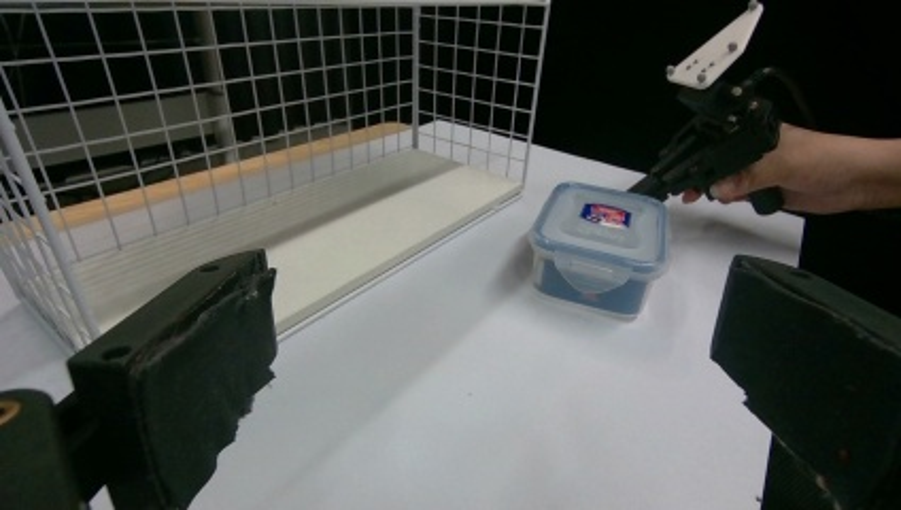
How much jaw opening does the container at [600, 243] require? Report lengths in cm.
9.3 cm
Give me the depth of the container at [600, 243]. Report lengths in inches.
12.8 in, roughly.
